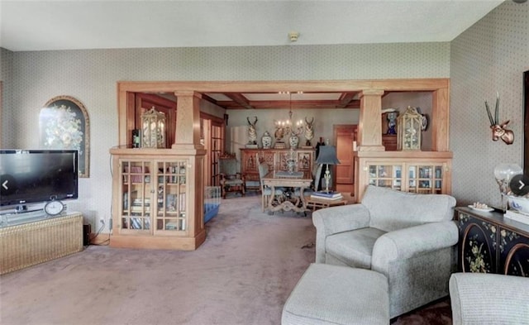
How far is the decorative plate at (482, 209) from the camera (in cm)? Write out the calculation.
Endpoints: (467, 206), (494, 210)
Actual size ≈ 21.4 cm
Apparent size = √((494 − 467)² + (210 − 206)²) = 27 px
Focal length ≈ 270 px
Distance from the camera = focal length × actual size ÷ apparent size = 270 × 21.4 ÷ 27 = 214.0 cm
